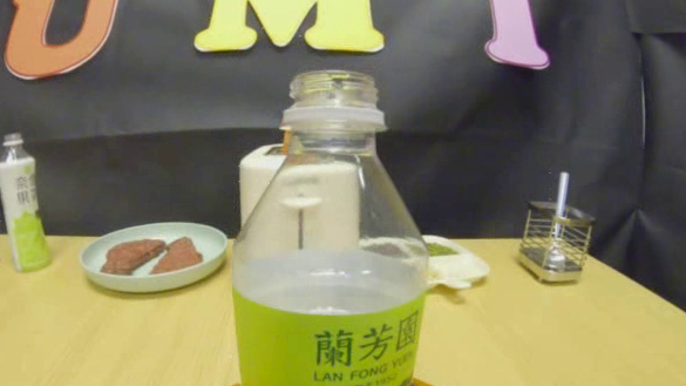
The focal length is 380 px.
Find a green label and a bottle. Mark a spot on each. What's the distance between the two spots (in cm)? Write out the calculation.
Green label: at (325, 364), depth ≈ 9.9 cm
Bottle: at (331, 250), depth ≈ 10.2 cm
Difference across the image ≈ 3.6 cm
Depth difference = 10.2 - 9.9 = 0.3 cm
Distance = √(difference across the image² + depth difference²) = √(3.6² + 0.3²) = 3.6 cm
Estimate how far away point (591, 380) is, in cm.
22.4
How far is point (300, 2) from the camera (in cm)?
53.5
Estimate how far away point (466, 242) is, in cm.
61.1
